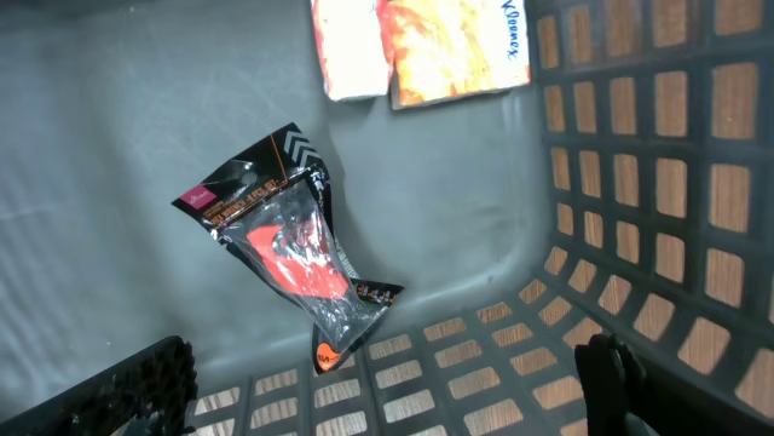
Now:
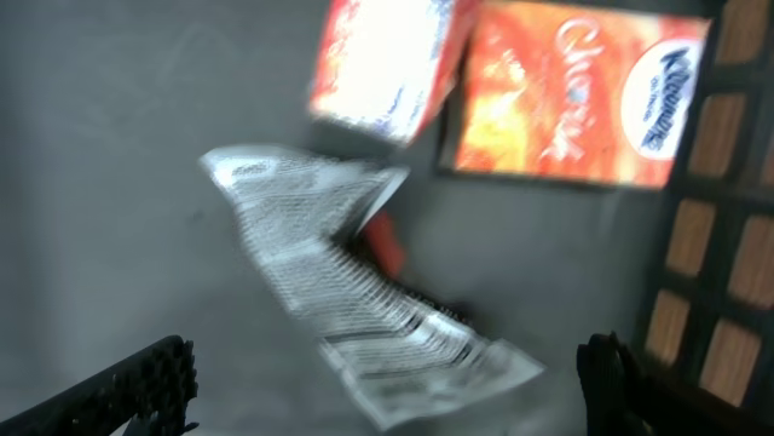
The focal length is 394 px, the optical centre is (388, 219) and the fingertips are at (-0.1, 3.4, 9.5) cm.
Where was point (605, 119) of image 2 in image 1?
[478, 51]
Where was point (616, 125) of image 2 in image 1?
[485, 53]
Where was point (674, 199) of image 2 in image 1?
[540, 87]
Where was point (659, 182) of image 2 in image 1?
[526, 79]
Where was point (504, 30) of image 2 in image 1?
[406, 16]
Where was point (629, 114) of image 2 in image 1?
[491, 44]
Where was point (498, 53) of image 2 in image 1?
[406, 30]
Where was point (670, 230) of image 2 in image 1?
[545, 108]
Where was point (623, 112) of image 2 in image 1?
[486, 44]
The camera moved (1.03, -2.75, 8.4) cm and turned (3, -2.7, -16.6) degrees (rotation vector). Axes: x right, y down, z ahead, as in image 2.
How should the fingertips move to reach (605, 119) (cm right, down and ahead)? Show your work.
Match in image 1: (478, 51)
Lens distortion: small
Corrected for the turn = (478, 51) rotated by (-3, 2.7, 16.6) degrees = (537, 107)
Disparity in x = 537 - 605 = -68 px
Pixels from centre = 537 - 388 = 149 px
Depth = (focal length * move right - pixels from centre * move ahead) / disparity = (394 * 1.03 - 149 * 8.4) / (-68) = (405.82 - 1251.6) / (-68) = -845.78 / (-68) = 12.4 cm
Right of the camera = (x - centre x) * depth / focal length = (605 - 388) * 12.4 / 394 = 6.8 cm
Down from the camera = (y - centre y) * depth / focal length = (119 - 219) * 12.4 / 394 = -3.1 cm
Offset = (right, down, depth) - fingertips = (6.8, -3.1, 12.4) - (-0.1, 3.4, 9.5) = (6.9, -6.5, 2.9) cm
Between the fingers? no
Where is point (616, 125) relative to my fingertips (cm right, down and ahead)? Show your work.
Match in image 1: (485, 53)
Lens distortion: small
Corrected for the turn = (485, 53) rotated by (-3, 2.7, 16.6) degrees = (543, 111)
Disparity in x = 543 - 616 = -73 px
Pixels from centre = 543 - 388 = 155 px
Depth = (focal length * move right - pixels from centre * move ahead) / disparity = (394 * 1.03 - 155 * 8.4) / (-73) = (405.82 - 1302) / (-73) = -896.18 / (-73) = 12.3 cm
Right of the camera = (x - centre x) * depth / focal length = (616 - 388) * 12.3 / 394 = 7.1 cm
Down from the camera = (y - centre y) * depth / focal length = (125 - 219) * 12.3 / 394 = -2.9 cm
Offset = (right, down, depth) - fingertips = (7.1, -2.9, 12.3) - (-0.1, 3.4, 9.5) = (7.2, -6.3, 2.8) cm
Between the fingers? no
